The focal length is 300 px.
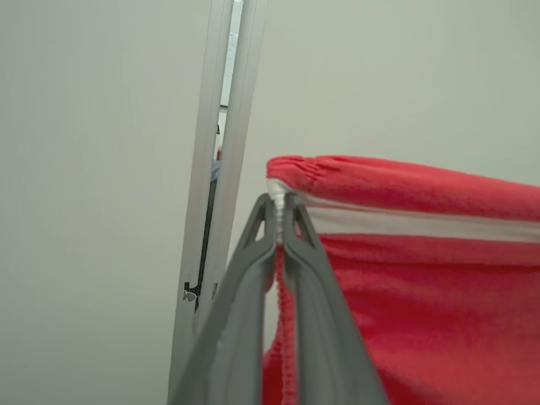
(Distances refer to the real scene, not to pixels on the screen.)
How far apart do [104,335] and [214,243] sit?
23.9 cm

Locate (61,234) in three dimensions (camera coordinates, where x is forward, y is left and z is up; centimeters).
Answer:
(44.1, 30.9, -4.7)

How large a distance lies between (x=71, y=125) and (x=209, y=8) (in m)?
0.256

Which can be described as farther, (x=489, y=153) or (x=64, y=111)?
(x=489, y=153)

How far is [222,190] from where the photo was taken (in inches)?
19.90

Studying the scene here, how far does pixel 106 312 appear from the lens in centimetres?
49.8

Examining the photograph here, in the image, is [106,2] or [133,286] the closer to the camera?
[106,2]

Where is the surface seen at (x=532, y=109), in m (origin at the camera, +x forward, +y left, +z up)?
(0.741, -0.674, 0.238)

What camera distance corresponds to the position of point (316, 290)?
7.0 cm

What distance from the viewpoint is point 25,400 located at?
49.3 centimetres

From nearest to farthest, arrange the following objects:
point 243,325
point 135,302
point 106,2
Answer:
point 243,325 < point 106,2 < point 135,302

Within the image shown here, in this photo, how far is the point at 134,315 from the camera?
0.516 m

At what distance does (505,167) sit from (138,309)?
90.8 cm

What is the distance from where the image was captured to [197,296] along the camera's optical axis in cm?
54.7

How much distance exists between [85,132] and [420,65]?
605 mm

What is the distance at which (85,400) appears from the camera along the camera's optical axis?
20.83 inches

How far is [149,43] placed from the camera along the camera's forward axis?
407 millimetres

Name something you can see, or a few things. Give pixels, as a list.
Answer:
- garment [459, 295]
